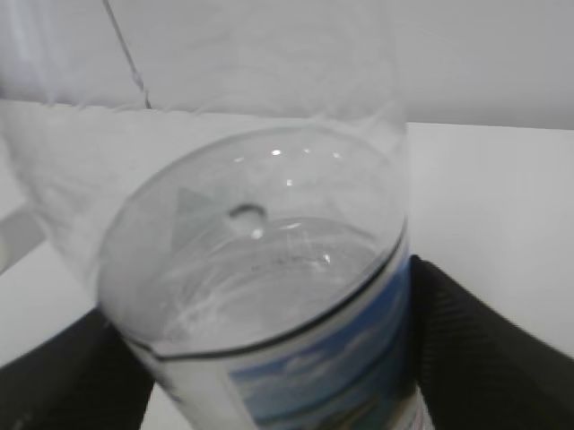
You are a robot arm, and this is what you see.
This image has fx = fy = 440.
Measured from the camera, the farther of point 445,154 and point 65,348 is point 445,154.
From the look of it, point 469,68 is 32 centimeters from the camera.
Relative to the camera, point 412,135 sits at a depth of 33 centimeters.
Ranking point 337,66 and point 429,38 by depth, the farther comes out as point 337,66.
From where the picture was taken, point 27,258 is about 32 centimeters away.
